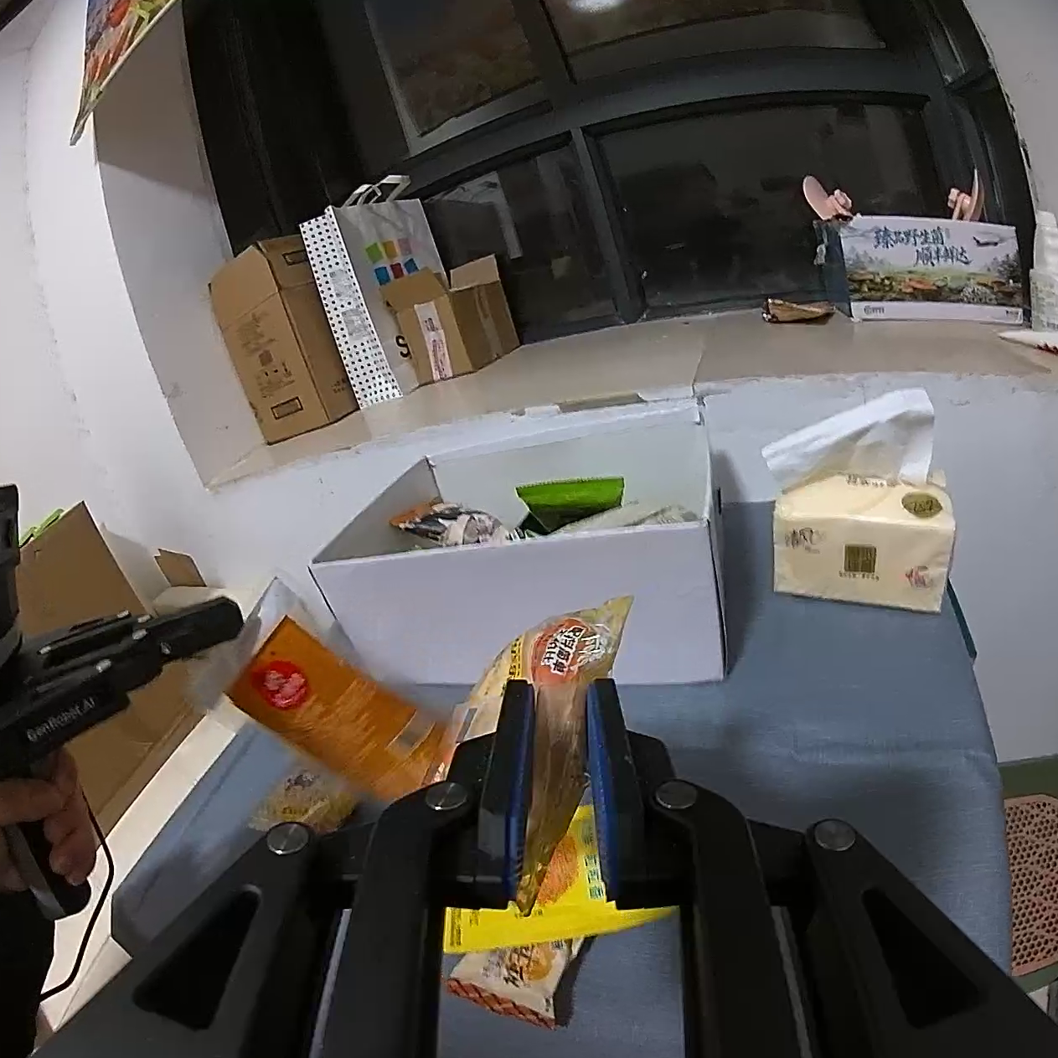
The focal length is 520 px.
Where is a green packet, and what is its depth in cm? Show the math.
Position in the image: (556, 503)
Edges: (529, 509), (622, 496)
Size in the image = √((622 - 529)² + (509 - 496)²) = 94 px
True size ≈ 7.3 cm
Distance = focal length × true size / size in the image = 520 × 7.3 / 94 = 40.4 cm
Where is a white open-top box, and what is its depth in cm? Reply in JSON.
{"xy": [421, 613], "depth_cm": 34.9}
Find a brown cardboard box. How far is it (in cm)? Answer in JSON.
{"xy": [263, 296], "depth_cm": 74.7}
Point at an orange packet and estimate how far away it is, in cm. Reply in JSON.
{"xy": [352, 742], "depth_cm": 22.7}
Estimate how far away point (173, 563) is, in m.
1.090
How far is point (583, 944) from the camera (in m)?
0.197
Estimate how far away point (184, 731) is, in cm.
77.7
